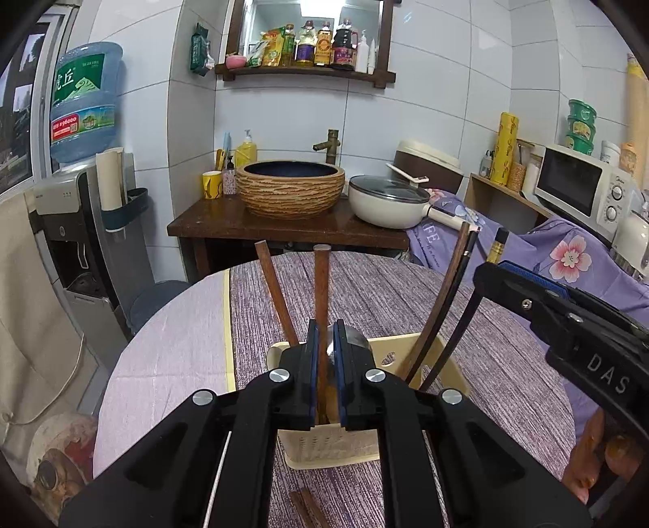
Find the distance between the point at 209,92 and the camera. (Unit: centimetres)
78.6 centimeters
Find the difference in distance from the camera, the point at 207,99 versus the point at 512,243. (Unit: centimetres)
11.8 centimeters
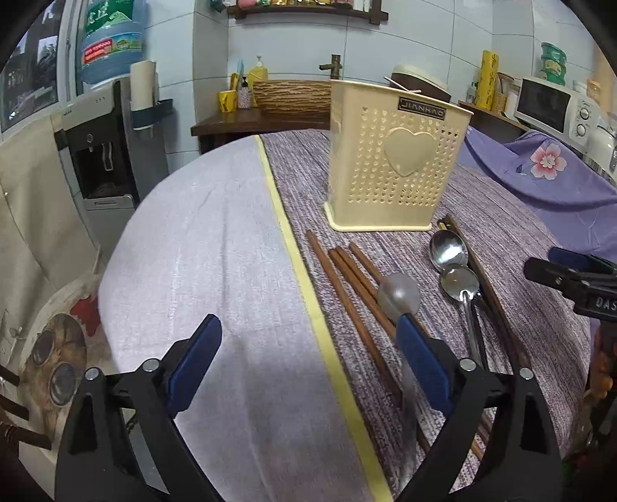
Find the distance between the point at 306,452 and the camera. (Unit: centimetres)
9.8 centimeters
Find the difference in distance from the camera, the point at 148,90 versus the point at 339,125. (Unit: centimetres)
28.5 centimeters
